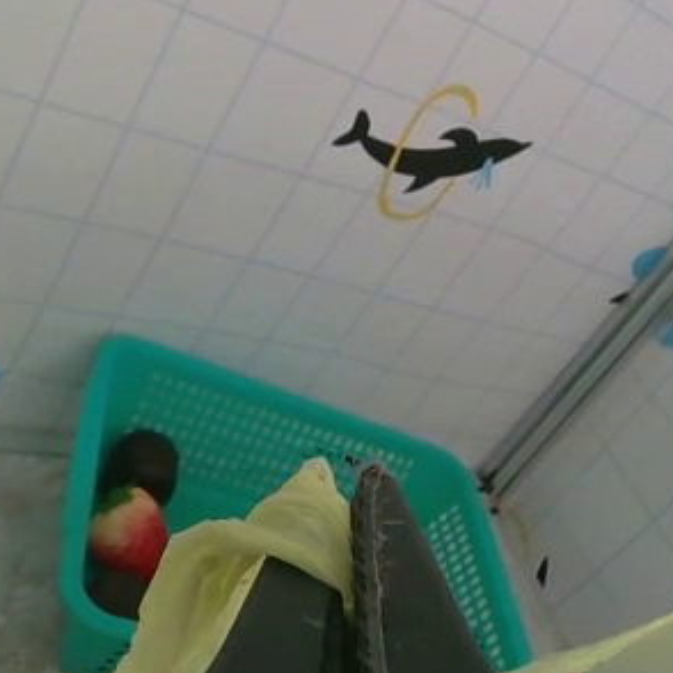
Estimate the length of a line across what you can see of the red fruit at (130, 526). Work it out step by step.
Physical size ~ 5.4 cm
Endpoints: (117, 567), (143, 491)
Size in pixels = sqrt((143 - 117)**2 + (567 - 491)**2) = 80 px
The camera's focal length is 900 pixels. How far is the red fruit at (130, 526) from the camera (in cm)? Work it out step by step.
Distance = focal length * physical size / size in pixels = 900 * 5.4 / 80 = 60.8 cm
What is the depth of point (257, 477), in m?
0.774
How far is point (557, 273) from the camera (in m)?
0.885
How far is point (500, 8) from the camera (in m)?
0.670
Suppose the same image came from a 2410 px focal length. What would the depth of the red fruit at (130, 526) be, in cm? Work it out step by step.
Distance = focal length * physical size / size in pixels = 2410 * 5.4 / 80 = 162.7 cm
